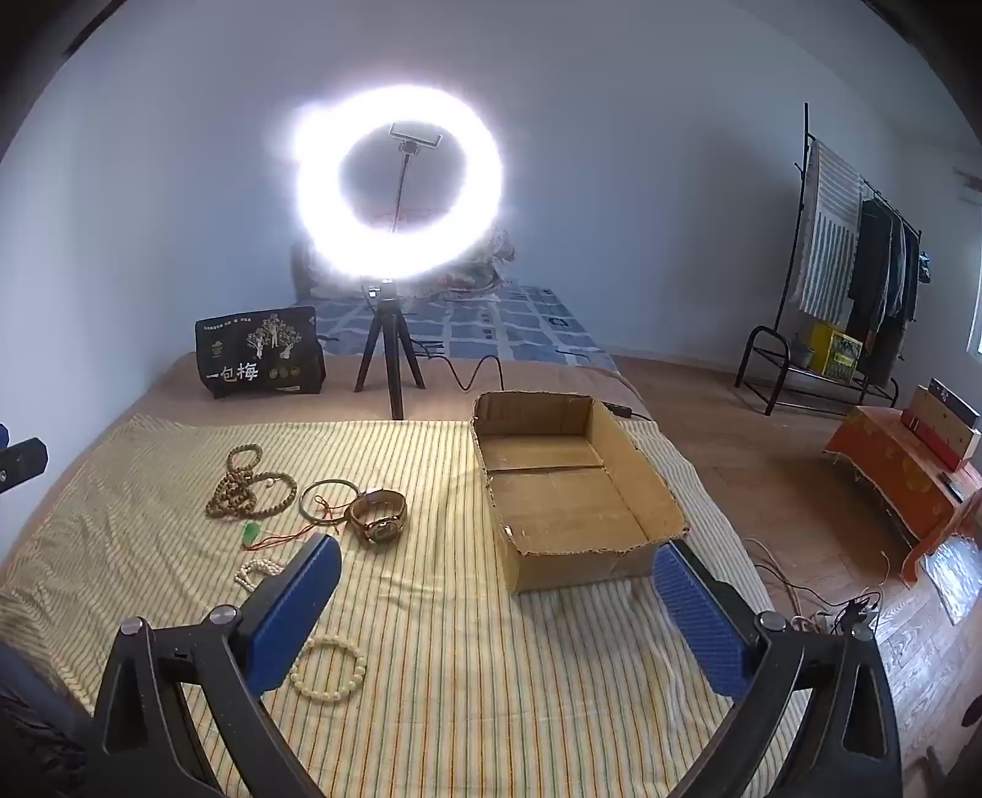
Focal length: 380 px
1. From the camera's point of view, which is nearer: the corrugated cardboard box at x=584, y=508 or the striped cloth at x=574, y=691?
The striped cloth
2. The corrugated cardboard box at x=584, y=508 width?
18.0 cm
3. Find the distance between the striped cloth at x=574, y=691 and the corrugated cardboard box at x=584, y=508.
20.9 cm
